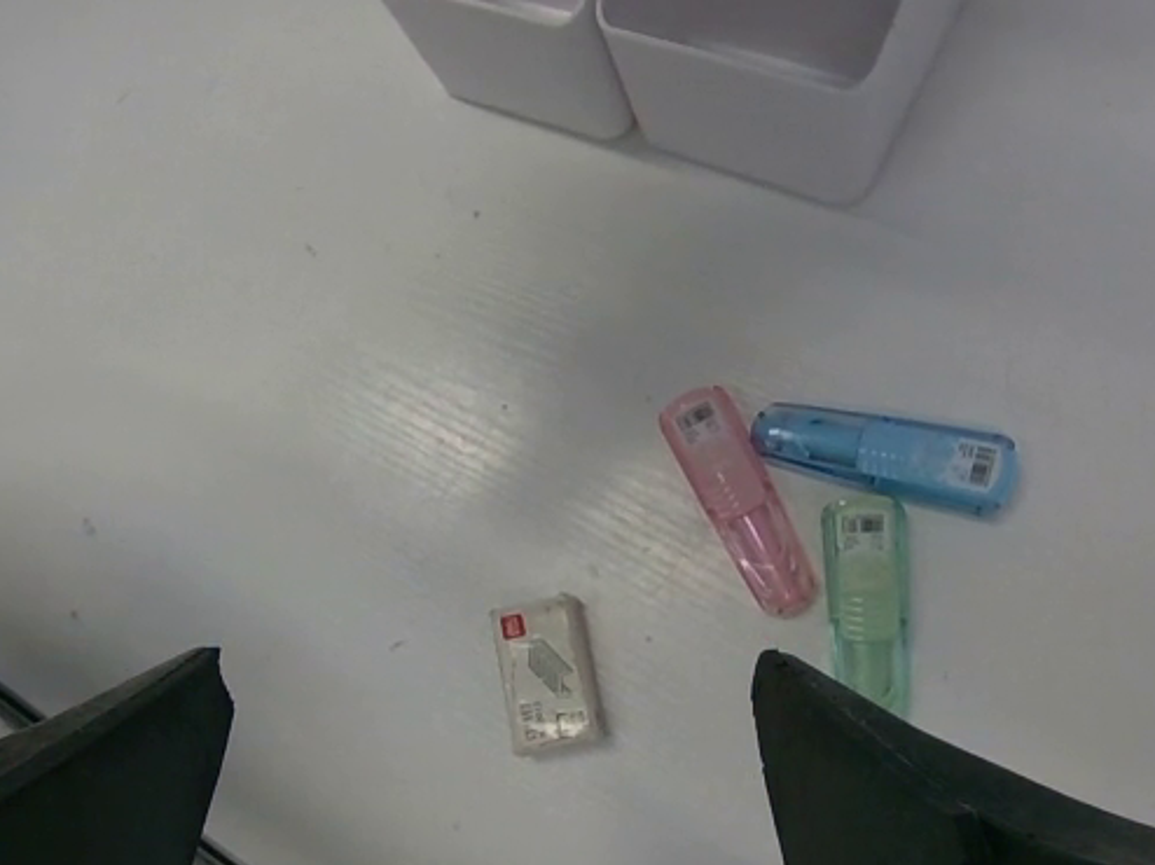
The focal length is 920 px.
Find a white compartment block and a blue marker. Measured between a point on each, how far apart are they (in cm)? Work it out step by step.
White compartment block: pixel (531, 59), depth ≈ 32.5 cm
Blue marker: pixel (941, 466), depth ≈ 29.7 cm
Gap in the image plane ≈ 19.9 cm
Depth gap = 32.5 − 29.7 = 2.8 cm
Straight-line distance = √(gap in the image plane² + depth gap²) = √(19.9² + 2.8²) = 20.1 cm
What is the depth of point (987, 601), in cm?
30.0
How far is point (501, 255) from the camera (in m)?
0.369
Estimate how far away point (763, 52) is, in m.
0.343
